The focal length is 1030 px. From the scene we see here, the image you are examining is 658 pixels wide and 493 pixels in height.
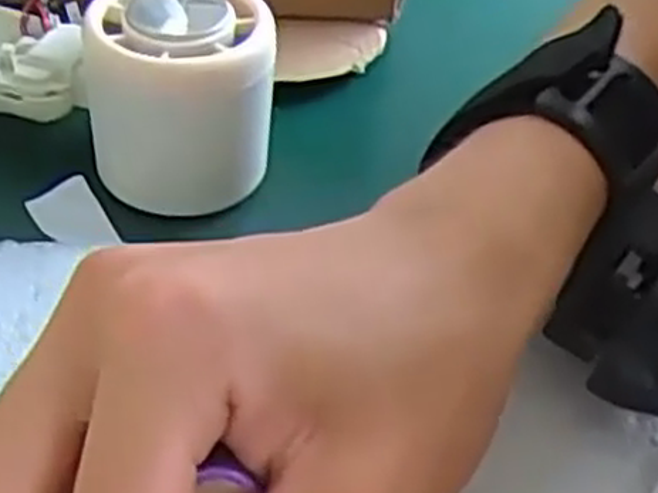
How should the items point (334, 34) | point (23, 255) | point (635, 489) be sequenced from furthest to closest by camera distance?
point (334, 34) → point (23, 255) → point (635, 489)

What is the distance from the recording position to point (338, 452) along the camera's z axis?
0.171 metres

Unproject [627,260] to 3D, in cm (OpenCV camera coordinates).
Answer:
(7.2, 0.4, 25.9)

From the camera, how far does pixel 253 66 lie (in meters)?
0.294

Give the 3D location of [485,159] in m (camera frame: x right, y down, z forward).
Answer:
(0.036, -0.020, 0.248)

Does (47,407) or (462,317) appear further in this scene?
(462,317)

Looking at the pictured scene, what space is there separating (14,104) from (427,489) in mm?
200

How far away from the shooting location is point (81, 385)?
0.172m

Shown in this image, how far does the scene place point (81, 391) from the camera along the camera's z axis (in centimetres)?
17.2

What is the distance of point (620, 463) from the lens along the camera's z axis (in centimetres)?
26.5

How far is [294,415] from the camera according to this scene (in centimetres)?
17.1

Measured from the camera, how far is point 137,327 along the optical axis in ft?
0.533

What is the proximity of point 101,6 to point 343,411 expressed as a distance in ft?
0.594

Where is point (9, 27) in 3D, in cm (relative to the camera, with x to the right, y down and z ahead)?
(-10.8, -7.4, 34.9)

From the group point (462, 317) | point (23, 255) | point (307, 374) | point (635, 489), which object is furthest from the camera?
point (23, 255)

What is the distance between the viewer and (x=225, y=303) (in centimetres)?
16.7

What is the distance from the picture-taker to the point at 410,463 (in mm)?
178

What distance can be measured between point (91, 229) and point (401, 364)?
0.514ft

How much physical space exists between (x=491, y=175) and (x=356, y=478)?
0.092m

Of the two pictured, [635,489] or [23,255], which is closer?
[635,489]

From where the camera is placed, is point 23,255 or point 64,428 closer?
point 64,428

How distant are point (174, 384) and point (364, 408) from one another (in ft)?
0.109
